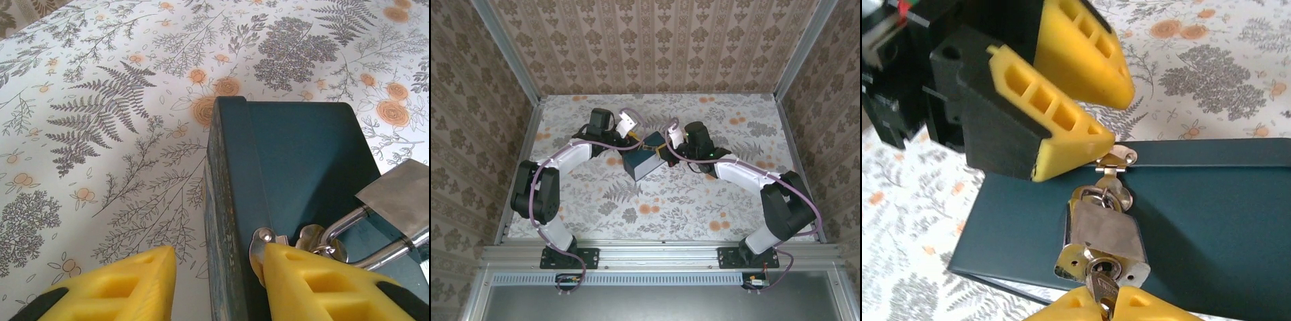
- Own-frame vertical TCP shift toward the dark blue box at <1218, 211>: up
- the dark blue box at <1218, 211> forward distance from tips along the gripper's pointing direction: 1.5 in
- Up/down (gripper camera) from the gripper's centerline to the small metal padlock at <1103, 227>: up
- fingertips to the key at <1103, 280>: 0.3 in
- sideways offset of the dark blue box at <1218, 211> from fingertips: 1.8 in right
